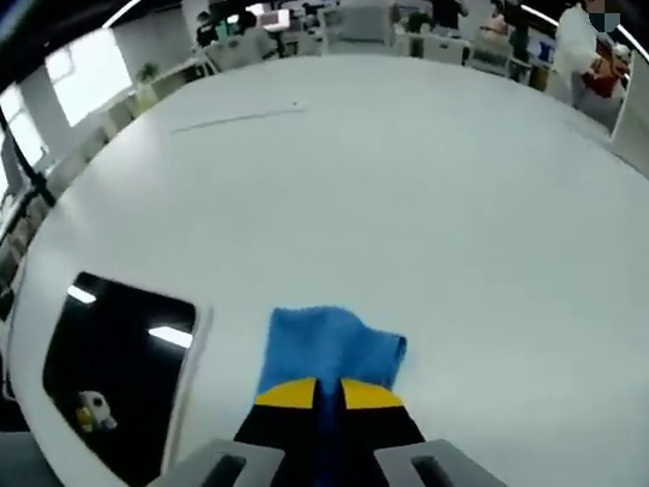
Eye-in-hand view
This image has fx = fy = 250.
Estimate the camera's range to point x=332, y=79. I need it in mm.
481mm.

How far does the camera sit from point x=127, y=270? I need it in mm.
199mm.

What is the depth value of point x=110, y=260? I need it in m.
0.212m.

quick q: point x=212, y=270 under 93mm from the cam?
No.

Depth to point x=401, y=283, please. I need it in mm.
162mm.

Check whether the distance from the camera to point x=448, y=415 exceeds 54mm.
Yes.

